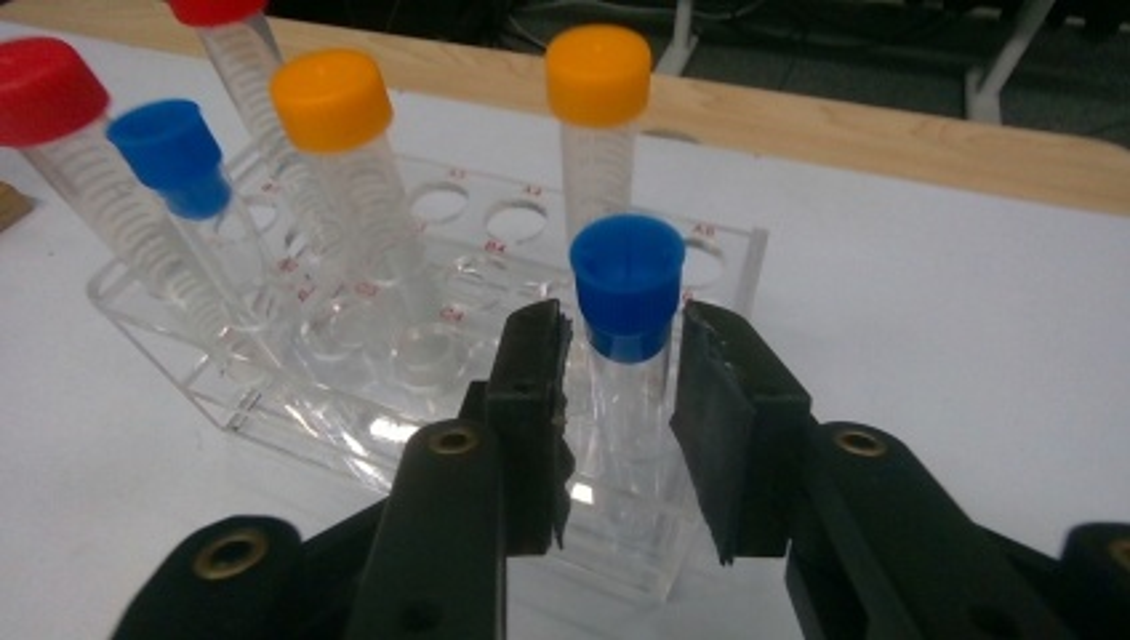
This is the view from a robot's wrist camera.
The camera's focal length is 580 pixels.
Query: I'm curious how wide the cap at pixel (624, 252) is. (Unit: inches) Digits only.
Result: 0.5
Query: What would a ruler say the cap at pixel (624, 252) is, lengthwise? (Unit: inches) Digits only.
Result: 0.7
